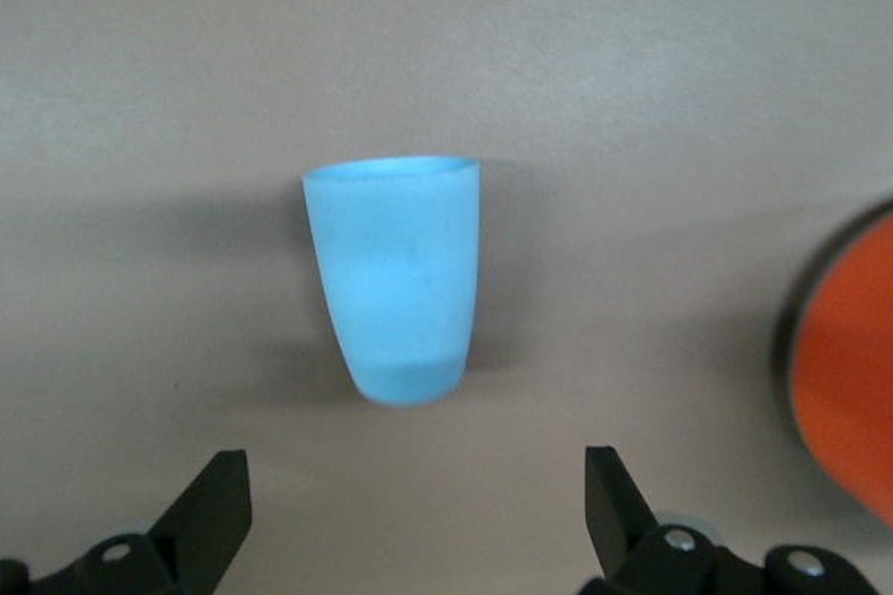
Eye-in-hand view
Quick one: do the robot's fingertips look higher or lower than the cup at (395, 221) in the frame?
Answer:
lower
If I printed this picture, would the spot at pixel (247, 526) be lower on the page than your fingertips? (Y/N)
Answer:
Y
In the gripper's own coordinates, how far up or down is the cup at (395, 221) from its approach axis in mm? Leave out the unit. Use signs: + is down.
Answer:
-63
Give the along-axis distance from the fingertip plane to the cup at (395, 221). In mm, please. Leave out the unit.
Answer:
84
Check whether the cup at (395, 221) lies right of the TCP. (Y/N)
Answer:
N
